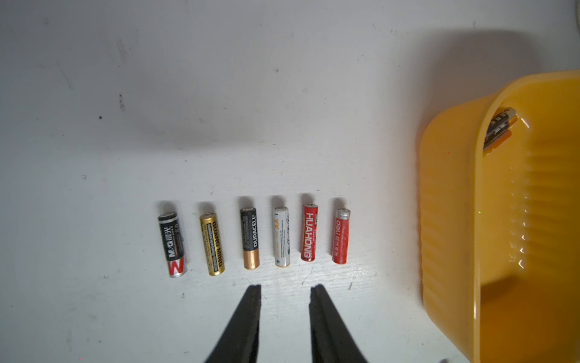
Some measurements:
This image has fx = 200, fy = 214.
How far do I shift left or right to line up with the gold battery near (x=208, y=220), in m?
left by 0.063m

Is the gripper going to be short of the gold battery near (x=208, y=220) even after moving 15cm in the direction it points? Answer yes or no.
no

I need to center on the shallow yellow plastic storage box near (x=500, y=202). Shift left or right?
right

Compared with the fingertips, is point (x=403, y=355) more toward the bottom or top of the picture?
bottom

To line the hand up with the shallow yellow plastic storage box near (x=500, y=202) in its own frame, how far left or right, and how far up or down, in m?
right by 0.239m, down by 0.037m

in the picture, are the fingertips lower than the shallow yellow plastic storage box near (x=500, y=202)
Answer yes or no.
yes

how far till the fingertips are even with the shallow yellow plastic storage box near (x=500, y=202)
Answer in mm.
129mm

